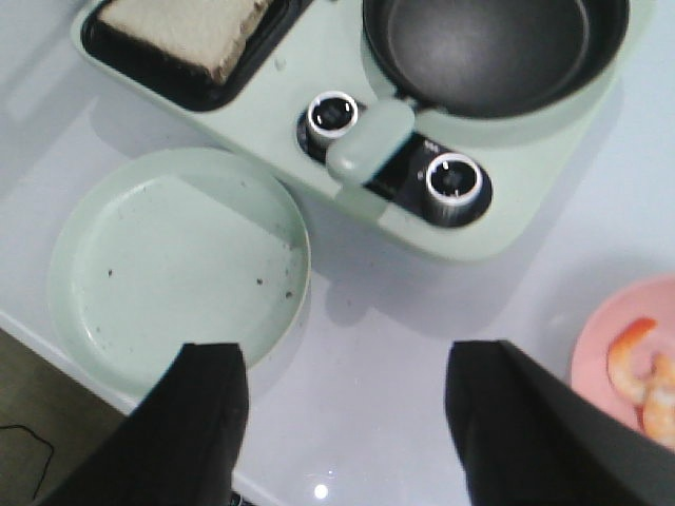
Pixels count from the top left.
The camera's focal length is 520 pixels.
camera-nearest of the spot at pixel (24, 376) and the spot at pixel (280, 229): the spot at pixel (280, 229)
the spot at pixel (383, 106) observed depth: 30.2 centimeters
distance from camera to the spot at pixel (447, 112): 32.8 centimeters
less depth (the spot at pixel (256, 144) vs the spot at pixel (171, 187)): the spot at pixel (256, 144)
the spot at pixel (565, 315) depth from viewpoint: 35.3 centimeters
